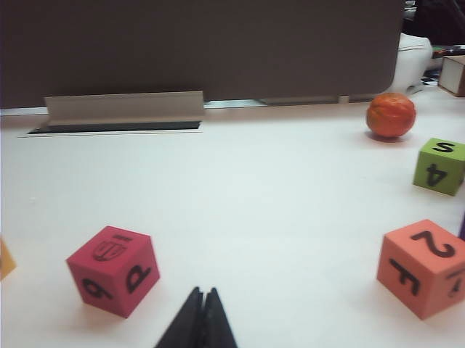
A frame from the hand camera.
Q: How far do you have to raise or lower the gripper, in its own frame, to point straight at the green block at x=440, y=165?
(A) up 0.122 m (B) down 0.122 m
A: B
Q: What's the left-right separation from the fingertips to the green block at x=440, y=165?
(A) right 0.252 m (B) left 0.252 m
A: A
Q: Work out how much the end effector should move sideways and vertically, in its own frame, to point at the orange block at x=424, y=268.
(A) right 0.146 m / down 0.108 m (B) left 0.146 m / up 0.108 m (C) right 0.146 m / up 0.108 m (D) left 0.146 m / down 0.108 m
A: A
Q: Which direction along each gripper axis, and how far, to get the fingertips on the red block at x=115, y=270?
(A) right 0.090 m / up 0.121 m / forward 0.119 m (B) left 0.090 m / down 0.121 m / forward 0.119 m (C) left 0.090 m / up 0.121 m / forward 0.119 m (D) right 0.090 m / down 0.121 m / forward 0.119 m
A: B
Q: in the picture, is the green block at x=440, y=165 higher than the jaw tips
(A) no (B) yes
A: B
